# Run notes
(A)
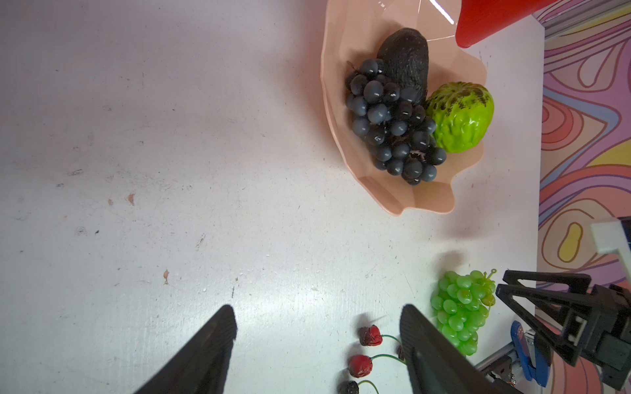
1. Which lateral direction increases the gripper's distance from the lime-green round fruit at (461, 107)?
Left
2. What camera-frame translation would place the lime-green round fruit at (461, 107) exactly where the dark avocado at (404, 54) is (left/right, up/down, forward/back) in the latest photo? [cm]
Left 6.1cm, then up 5.1cm, then back 0.3cm
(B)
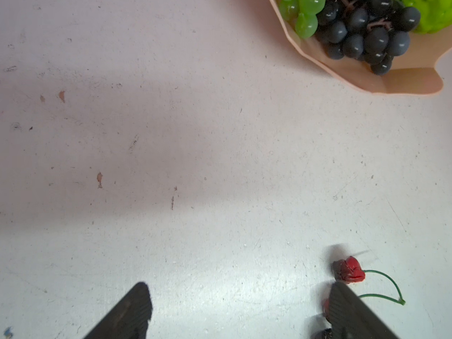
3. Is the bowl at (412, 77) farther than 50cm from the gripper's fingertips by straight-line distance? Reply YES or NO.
NO
